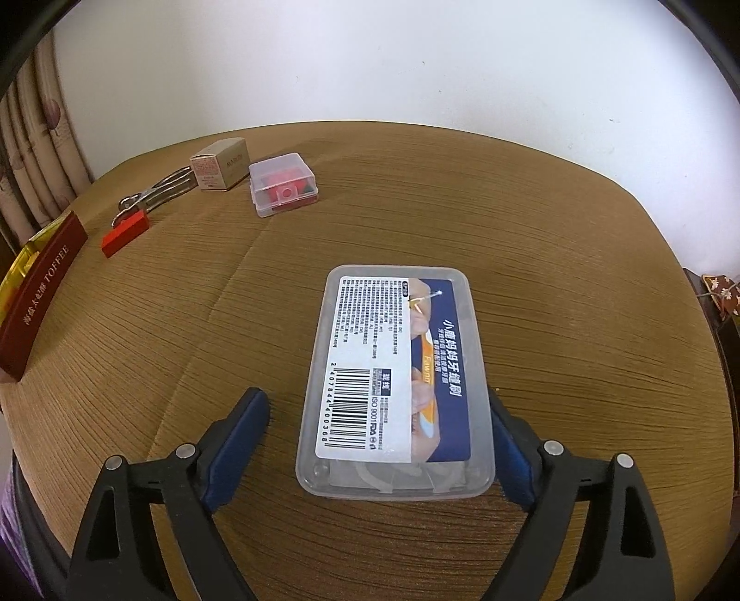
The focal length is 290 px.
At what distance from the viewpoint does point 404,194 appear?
0.212 m

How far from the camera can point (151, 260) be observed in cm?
18.5

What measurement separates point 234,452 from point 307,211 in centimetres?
17.5

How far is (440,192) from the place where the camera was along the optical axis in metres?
0.213

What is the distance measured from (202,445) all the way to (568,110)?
1.634ft

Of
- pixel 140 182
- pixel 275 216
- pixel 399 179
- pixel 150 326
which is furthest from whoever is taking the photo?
pixel 140 182

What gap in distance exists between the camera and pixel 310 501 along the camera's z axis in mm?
95

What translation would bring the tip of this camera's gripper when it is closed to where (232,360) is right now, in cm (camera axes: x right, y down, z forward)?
(-6.9, -1.4, 0.3)

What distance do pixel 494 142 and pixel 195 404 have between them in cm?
41.6

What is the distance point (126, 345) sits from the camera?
138mm

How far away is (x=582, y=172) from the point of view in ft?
0.884

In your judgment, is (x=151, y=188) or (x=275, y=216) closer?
(x=275, y=216)

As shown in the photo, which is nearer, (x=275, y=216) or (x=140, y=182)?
(x=275, y=216)

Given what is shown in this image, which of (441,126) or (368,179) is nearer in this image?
(368,179)

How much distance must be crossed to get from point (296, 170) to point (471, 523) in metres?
0.251

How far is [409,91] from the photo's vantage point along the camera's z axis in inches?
12.26

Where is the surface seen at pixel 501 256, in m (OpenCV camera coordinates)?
(0.087, -0.038, 0.168)

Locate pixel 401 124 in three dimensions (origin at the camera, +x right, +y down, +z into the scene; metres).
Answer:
(0.050, -0.274, 0.343)

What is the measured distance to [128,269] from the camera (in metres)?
0.182

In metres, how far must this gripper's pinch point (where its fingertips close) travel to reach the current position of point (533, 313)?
0.101

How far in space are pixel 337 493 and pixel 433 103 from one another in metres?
0.441

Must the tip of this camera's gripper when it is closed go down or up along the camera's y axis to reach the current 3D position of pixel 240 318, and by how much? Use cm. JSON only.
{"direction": "up", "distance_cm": 3.5}

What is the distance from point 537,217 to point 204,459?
25.9 centimetres

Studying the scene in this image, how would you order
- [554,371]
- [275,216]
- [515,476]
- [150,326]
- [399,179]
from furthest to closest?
1. [399,179]
2. [275,216]
3. [150,326]
4. [554,371]
5. [515,476]

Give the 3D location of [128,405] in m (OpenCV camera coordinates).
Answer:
(-0.137, 0.052, 0.115)

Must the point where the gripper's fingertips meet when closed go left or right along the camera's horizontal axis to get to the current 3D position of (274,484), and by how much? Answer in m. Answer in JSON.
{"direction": "left", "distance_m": 0.039}

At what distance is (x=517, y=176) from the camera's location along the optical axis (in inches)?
9.37
